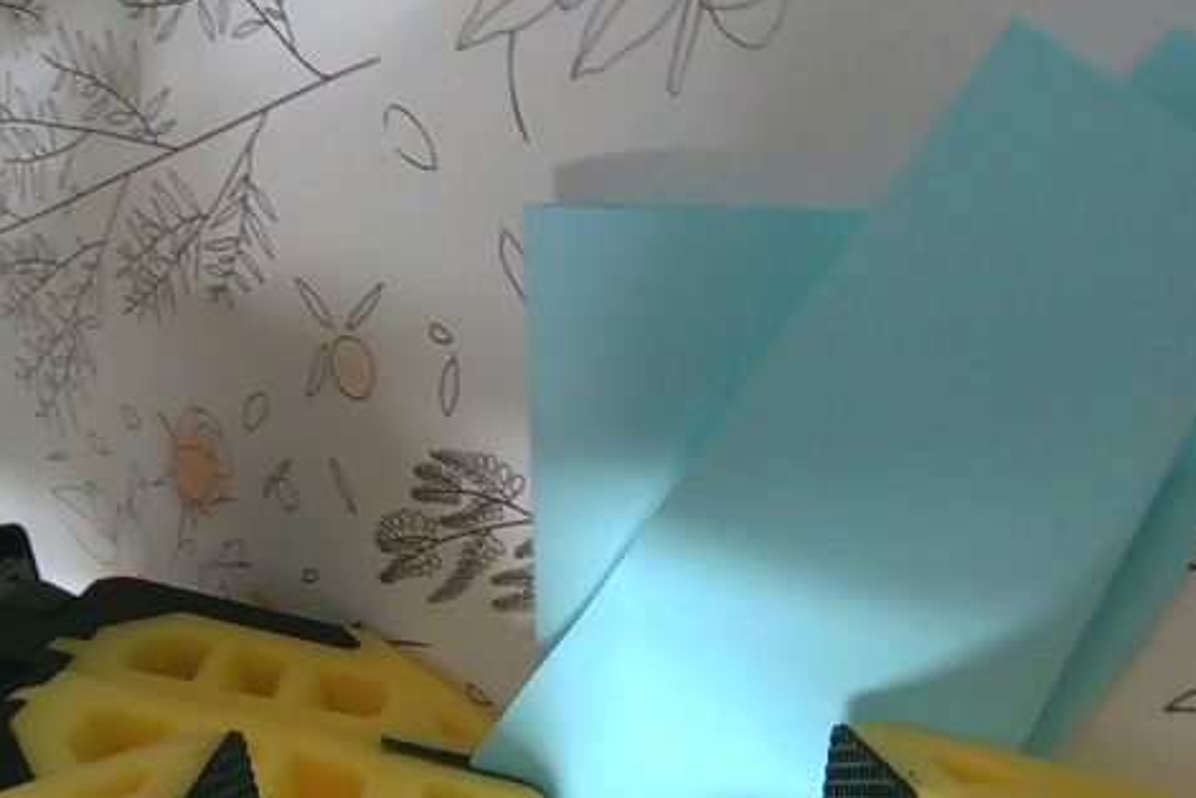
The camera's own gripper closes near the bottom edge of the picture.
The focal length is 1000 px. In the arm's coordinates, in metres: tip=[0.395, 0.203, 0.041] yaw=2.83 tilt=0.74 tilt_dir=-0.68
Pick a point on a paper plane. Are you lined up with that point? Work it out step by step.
Paper plane: at (902, 448)
Where the gripper would land, going straight down: (656, 695)
Gap right in the image ~ 0.026 m
Gap up in the image ~ 0.031 m
Image right, in the arm's axes = (cos(yaw), sin(yaw)) = (cos(2.83), sin(2.83)) = (-0.952, 0.307)
Image up, in the arm's axes = (-sin(yaw), cos(yaw)) = (-0.307, -0.952)
Move = gap right * image right + gap up * image up = 0.026 * (-0.952, 0.307) + 0.031 * (-0.307, -0.952) = (-0.034, -0.022) m
Target = tip + move = (0.395, 0.203) + (-0.034, -0.022) = (0.361, 0.181) m
Length of the move = sqrt((-0.034)**2 + (-0.022)**2) = 0.040 m
Lined up (within 0.02 m)? 0.040 >= 0.02, so no
